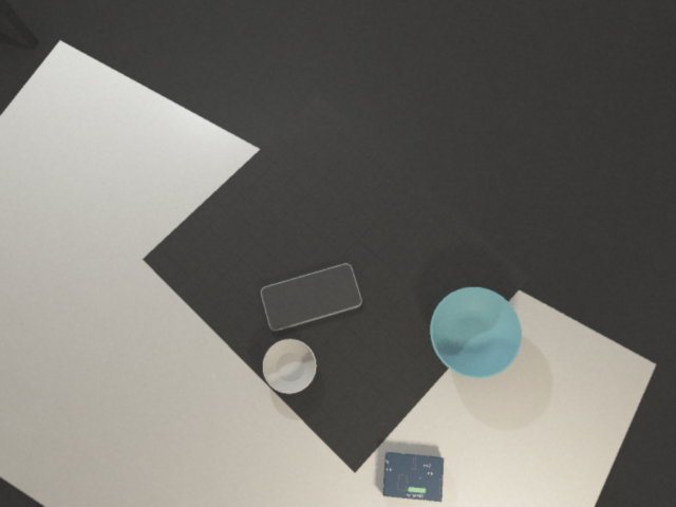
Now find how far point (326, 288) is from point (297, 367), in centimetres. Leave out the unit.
14
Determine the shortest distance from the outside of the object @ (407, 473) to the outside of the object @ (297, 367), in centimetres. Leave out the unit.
16
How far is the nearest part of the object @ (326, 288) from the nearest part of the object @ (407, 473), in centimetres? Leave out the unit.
23
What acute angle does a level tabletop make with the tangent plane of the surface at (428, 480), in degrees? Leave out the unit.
0
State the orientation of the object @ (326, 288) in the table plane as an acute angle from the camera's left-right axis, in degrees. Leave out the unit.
17
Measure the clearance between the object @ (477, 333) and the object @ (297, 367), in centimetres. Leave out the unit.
19
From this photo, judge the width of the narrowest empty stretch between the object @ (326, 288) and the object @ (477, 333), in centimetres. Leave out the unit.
12
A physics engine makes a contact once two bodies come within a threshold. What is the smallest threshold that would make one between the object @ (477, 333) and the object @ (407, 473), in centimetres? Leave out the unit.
13
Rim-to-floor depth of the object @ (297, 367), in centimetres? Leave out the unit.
2
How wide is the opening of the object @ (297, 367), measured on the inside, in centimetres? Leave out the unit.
8
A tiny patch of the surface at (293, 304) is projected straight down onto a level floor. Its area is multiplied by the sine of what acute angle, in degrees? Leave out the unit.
90
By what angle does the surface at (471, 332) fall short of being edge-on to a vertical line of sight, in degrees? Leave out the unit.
90
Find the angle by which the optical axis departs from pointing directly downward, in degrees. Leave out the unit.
15
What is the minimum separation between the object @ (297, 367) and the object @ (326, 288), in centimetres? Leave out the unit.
2
